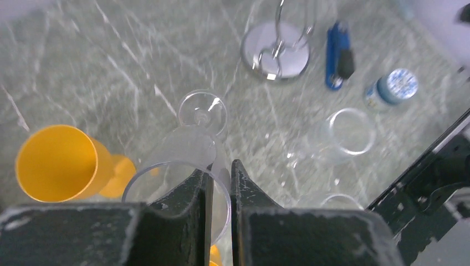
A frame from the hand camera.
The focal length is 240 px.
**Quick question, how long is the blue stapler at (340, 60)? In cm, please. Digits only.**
14.6

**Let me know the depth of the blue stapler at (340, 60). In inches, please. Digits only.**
18.4

